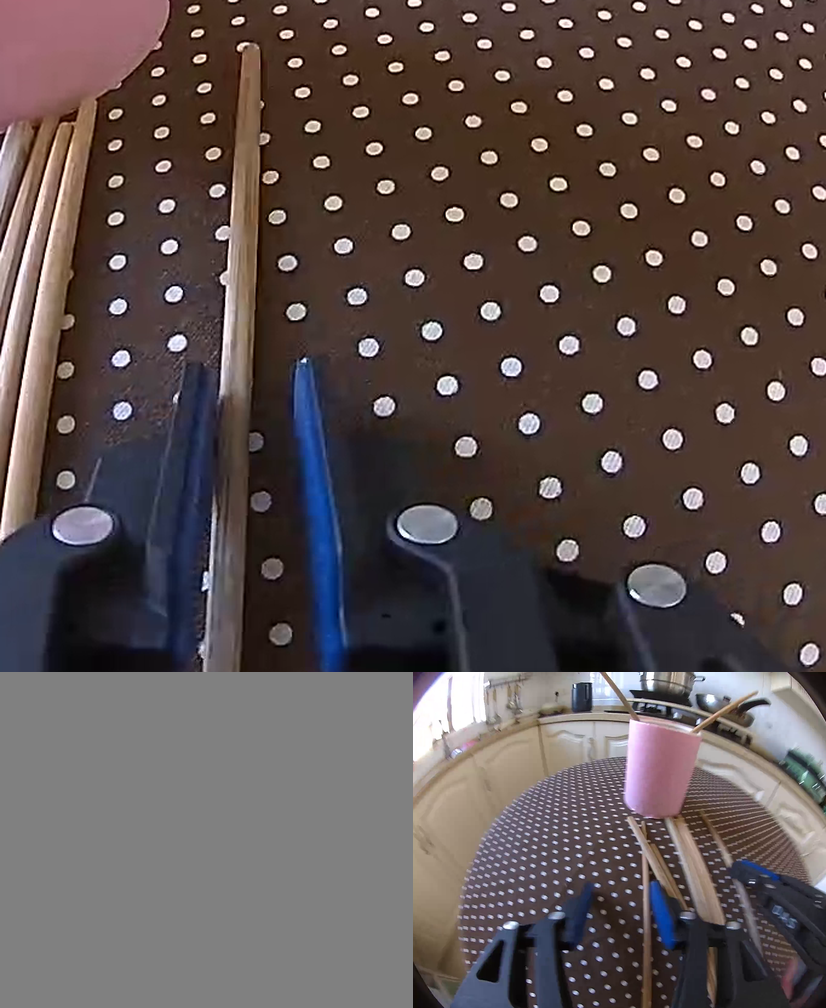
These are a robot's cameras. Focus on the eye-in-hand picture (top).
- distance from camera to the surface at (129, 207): 0.158 meters
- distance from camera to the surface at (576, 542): 0.121 meters
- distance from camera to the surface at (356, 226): 0.153 meters
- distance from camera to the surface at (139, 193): 0.159 meters
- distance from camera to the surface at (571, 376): 0.135 meters
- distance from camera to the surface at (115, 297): 0.146 meters
